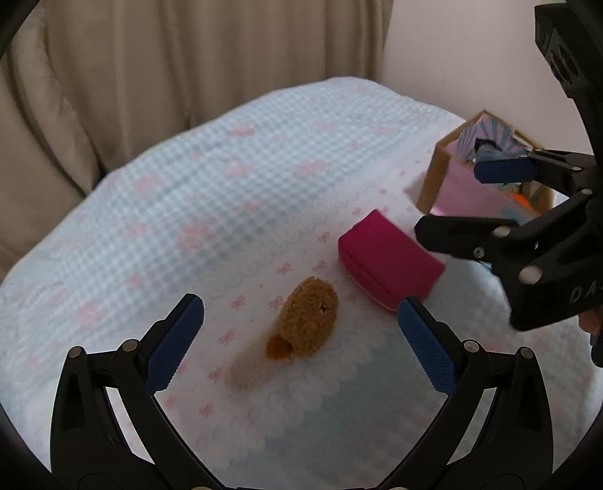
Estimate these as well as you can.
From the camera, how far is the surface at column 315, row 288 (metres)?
About 0.194 metres.
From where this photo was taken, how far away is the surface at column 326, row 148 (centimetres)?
I'd say 40.6 centimetres.
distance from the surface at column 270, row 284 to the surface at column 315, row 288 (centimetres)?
The distance is about 7.7 centimetres.
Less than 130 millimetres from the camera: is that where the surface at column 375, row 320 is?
No.
